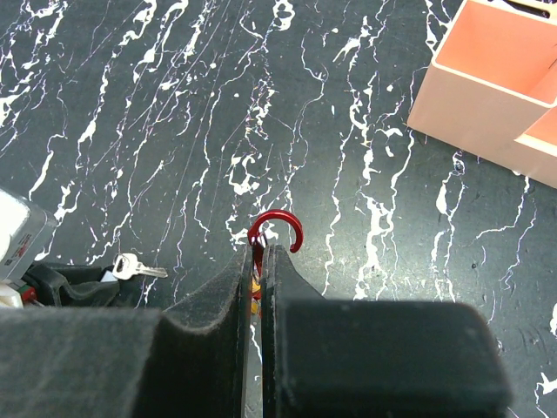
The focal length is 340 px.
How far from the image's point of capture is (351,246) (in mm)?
301

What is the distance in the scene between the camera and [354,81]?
34.2cm

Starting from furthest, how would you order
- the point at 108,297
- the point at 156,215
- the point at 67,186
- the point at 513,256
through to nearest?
1. the point at 67,186
2. the point at 156,215
3. the point at 108,297
4. the point at 513,256

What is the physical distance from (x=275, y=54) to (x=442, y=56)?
0.171 meters

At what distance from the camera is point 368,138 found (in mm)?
325

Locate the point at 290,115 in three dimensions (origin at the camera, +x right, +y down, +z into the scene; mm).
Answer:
(11, -97, 343)

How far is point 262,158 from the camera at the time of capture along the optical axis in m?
0.335

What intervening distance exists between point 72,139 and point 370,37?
33.9cm

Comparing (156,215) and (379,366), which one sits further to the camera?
(156,215)

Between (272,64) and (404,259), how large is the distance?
23.9 centimetres

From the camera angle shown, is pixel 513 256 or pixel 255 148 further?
pixel 255 148

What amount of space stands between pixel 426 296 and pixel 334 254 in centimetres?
8.3

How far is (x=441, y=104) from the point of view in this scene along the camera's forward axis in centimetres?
27.0

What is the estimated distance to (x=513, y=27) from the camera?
0.247 metres

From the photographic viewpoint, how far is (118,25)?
0.408 metres

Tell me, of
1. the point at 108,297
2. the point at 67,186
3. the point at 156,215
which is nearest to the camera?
the point at 108,297

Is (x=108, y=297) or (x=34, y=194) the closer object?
(x=108, y=297)

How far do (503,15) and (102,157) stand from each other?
379mm

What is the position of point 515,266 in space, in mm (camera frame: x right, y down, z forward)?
(194, 44, 277)

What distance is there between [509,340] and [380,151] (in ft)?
0.613

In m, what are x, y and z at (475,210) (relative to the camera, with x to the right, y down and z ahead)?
(0.170, -0.002, 0.293)

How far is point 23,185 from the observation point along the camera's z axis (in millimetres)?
369

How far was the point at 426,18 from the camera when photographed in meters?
0.349
